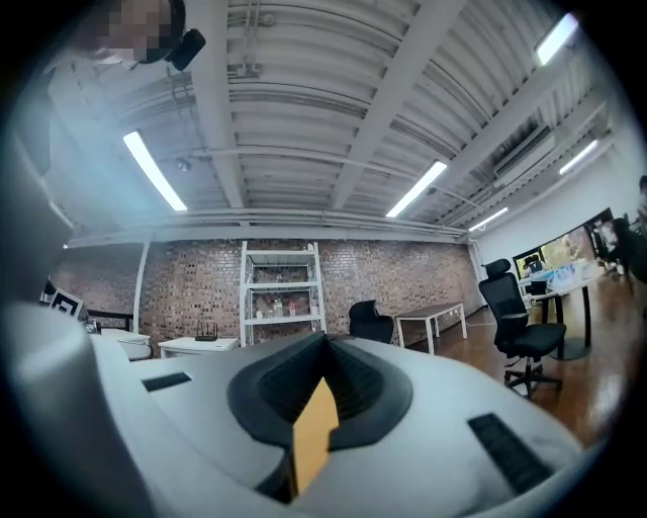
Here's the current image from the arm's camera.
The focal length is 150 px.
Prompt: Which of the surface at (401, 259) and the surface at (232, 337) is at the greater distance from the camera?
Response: the surface at (401, 259)

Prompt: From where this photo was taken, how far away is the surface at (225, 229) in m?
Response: 2.38 m

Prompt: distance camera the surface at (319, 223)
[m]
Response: 2.60 m

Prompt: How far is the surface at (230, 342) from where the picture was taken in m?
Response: 1.49 m

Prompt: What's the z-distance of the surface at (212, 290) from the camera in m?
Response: 2.02 m

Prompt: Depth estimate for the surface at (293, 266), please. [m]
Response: 2.50 m

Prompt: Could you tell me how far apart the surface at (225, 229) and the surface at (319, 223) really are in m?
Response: 1.68 m

